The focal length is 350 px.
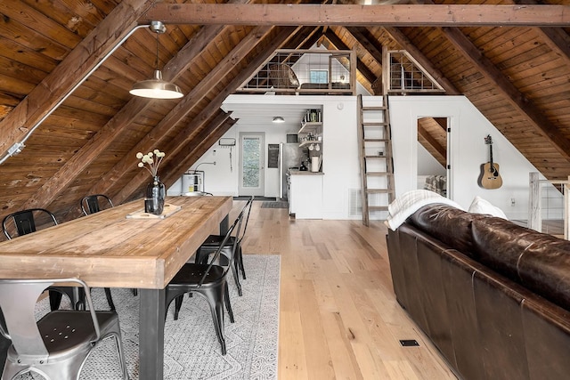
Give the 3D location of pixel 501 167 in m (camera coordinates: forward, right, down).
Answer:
(6.50, 4.06, -0.42)

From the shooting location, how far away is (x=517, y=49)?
4480mm

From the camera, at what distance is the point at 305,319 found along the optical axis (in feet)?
7.82

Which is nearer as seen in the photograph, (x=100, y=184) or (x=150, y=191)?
(x=150, y=191)

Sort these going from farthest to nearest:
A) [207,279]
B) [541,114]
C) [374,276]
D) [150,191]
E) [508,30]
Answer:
[541,114], [508,30], [374,276], [150,191], [207,279]

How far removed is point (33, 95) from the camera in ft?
7.54

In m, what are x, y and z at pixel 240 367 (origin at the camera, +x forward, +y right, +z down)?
(1.83, -0.23, 0.94)

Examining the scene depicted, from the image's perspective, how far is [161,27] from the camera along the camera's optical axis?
248cm

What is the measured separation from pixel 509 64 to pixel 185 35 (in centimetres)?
435

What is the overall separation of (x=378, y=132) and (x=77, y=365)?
240 inches

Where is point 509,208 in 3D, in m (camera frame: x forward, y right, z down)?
(6.53, 4.24, 0.35)

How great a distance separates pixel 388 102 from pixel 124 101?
15.4 feet

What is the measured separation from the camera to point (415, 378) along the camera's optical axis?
174 cm

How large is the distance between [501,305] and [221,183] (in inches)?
374

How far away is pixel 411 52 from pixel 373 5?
11.5 ft

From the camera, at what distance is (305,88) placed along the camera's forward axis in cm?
662

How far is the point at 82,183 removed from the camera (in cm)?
414

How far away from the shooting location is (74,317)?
152 centimetres

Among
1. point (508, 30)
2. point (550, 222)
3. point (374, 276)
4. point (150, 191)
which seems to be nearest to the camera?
point (150, 191)

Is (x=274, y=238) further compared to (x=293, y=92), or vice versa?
(x=293, y=92)

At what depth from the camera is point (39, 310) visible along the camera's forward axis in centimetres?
250

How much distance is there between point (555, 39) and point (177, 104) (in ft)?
14.7
